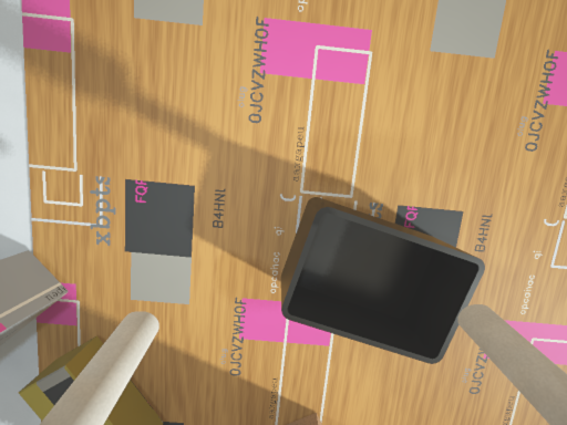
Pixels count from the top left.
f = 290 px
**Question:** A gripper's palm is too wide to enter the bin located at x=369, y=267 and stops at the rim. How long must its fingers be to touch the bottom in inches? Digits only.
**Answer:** 1.5

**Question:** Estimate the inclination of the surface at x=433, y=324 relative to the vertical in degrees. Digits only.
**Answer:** 0

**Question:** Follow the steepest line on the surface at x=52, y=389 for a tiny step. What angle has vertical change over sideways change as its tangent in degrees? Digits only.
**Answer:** 0

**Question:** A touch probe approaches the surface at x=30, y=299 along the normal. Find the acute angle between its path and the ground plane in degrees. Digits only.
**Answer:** 0

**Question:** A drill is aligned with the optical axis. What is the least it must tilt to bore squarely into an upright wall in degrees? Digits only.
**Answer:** 81

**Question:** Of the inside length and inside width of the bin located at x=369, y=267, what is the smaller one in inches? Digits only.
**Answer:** 2.1

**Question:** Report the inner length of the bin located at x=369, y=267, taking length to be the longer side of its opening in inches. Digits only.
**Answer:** 3.2

